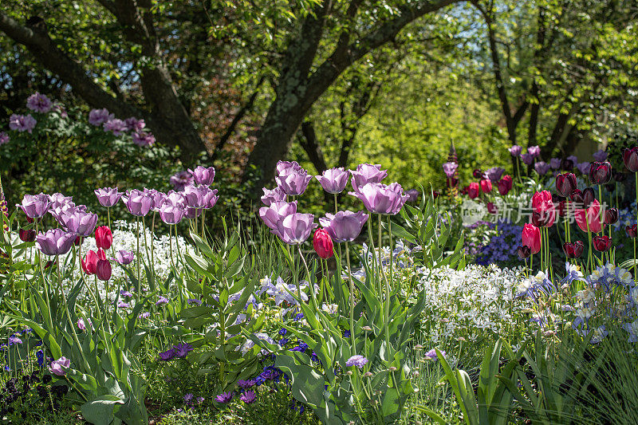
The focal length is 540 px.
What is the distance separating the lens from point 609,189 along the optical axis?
14.9 feet

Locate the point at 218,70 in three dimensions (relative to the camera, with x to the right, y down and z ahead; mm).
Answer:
(-1696, -2405, 9203)

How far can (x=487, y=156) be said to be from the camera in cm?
1100

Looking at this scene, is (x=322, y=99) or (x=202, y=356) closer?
(x=202, y=356)

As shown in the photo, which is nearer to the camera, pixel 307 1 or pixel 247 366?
pixel 247 366

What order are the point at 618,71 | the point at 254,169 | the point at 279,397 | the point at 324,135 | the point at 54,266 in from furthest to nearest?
the point at 324,135 > the point at 618,71 > the point at 254,169 > the point at 54,266 > the point at 279,397

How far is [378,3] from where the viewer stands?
18.9 ft

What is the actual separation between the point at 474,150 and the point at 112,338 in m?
8.96

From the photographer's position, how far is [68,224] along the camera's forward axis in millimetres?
2205

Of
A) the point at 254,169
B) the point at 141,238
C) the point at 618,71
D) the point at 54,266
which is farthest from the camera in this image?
the point at 618,71

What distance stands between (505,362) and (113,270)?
7.95 ft

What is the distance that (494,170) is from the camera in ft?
16.0

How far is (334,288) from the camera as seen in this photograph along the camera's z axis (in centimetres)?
248

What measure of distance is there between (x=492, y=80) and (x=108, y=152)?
6556mm

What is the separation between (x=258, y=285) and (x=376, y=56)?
7.36 m

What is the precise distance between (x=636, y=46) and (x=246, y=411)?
9.42 m

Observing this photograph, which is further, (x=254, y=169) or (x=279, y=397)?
(x=254, y=169)

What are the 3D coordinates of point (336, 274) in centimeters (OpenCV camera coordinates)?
(8, 27, 235)

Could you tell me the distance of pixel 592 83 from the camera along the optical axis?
34.4ft

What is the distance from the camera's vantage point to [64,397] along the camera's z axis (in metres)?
2.41

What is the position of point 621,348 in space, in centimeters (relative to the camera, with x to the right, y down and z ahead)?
(110, 49, 198)

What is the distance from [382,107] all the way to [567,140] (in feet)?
14.0

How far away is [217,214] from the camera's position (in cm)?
635
